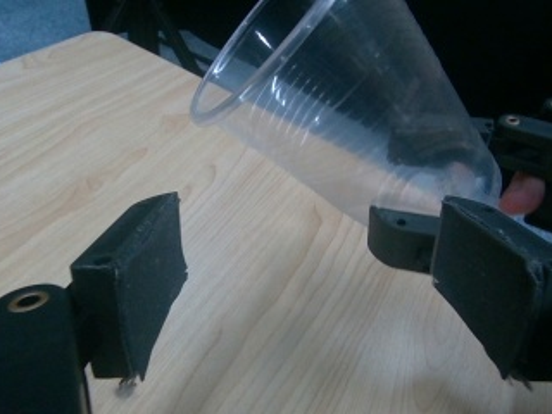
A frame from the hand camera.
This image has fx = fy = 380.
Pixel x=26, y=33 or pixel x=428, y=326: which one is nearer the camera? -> pixel x=428, y=326
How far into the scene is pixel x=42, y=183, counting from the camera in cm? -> ~28.9 centimeters
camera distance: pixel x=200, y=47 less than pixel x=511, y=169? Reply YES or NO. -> NO
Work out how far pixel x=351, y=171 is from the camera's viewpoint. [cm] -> ~11.3 centimeters
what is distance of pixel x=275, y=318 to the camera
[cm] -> ~25.2 centimeters
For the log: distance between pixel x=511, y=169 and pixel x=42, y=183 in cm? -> ~31.1 centimeters
